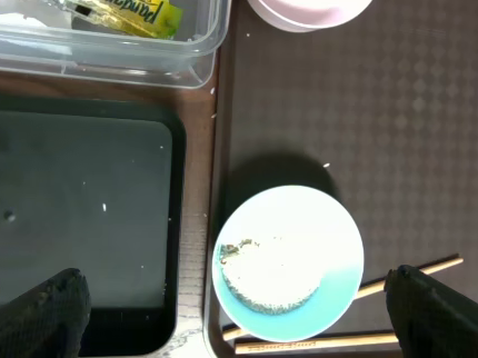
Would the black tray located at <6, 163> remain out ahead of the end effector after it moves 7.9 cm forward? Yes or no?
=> Yes
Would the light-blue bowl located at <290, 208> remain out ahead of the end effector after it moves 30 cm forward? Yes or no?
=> No
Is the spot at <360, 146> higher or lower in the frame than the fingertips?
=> Higher
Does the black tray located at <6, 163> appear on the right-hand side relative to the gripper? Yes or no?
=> No
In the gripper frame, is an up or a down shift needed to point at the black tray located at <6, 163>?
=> Down
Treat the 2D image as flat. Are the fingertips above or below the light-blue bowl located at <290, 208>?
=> Below
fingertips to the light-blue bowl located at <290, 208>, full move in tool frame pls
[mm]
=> Right 47 mm, down 101 mm, forward 186 mm
